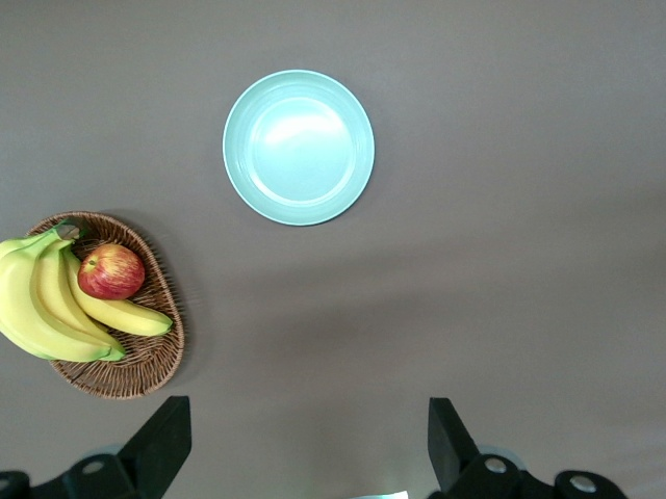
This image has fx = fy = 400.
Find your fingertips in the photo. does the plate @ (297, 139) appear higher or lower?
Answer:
higher
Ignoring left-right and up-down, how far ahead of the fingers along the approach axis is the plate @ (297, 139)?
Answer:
15.5 in
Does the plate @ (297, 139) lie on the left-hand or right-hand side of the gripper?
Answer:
left
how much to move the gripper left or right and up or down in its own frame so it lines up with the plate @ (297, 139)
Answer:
1.7 in left and 7.2 in up
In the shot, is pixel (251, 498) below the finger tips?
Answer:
yes
